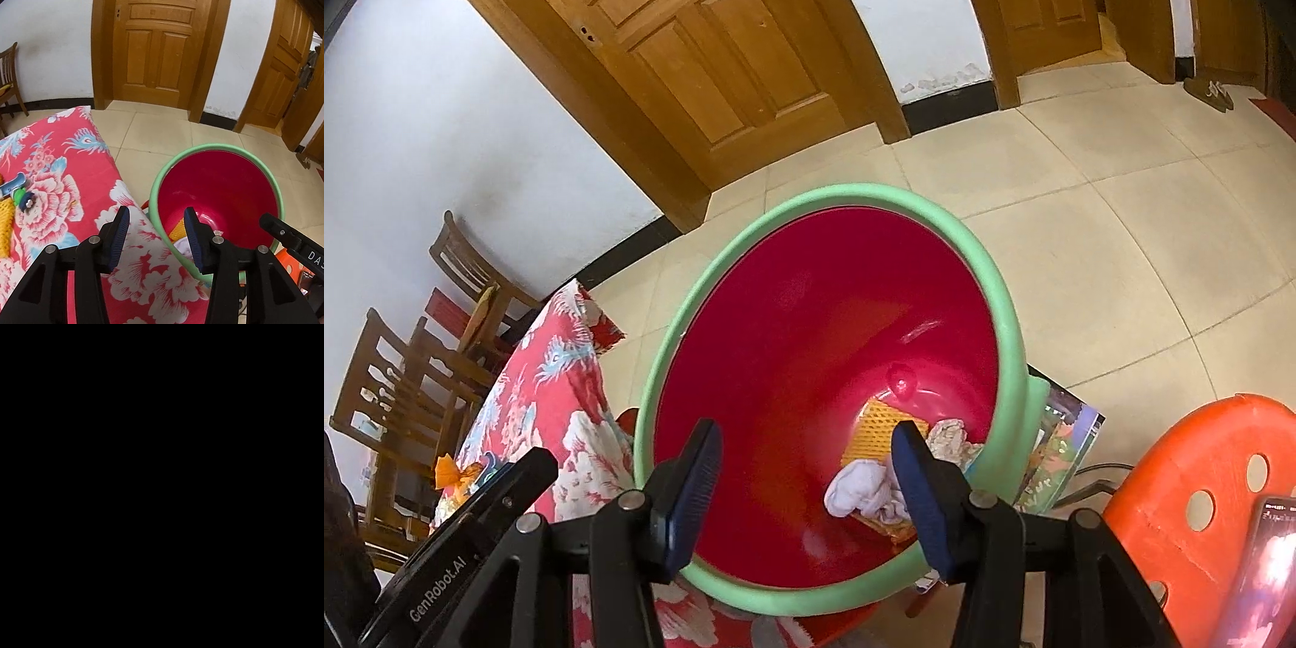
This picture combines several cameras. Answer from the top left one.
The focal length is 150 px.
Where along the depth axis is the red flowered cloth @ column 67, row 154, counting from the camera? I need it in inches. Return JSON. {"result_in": 8.4}
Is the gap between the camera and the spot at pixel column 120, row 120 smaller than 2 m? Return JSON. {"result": true}
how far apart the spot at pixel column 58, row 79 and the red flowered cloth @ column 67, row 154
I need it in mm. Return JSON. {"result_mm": 1440}
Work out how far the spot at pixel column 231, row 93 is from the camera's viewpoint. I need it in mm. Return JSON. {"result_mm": 1104}
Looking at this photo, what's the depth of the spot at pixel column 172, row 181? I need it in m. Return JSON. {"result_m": 0.293}
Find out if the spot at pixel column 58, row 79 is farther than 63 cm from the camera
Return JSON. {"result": true}
